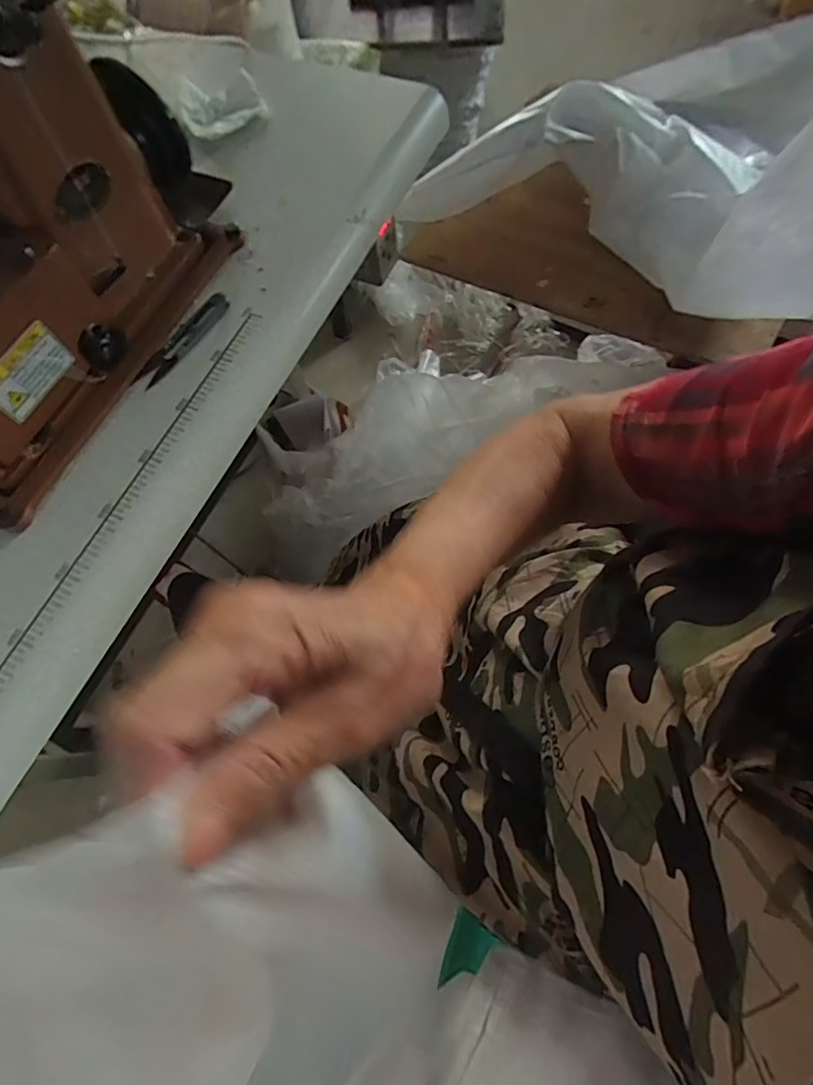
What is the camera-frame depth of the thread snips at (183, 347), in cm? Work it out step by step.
Edge pixels: (230, 302), (146, 386)
Physical span across the line of sight ≈ 9.9 cm
Span in pixels = √((230 − 146)² + (386 − 302)²) = 119 px
Focal length ≈ 510 px
Depth = focal length × physical span / span in pixels = 510 × 9.9 / 119 = 42.4 cm
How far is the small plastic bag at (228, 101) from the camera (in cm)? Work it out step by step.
Edge pixels: (178, 107), (268, 107)
Physical span across the line of sight ≈ 9.6 cm
Span in pixels = 268 − 178 = 90 px
Depth = focal length × physical span / span in pixels = 510 × 9.6 / 90 = 54.4 cm
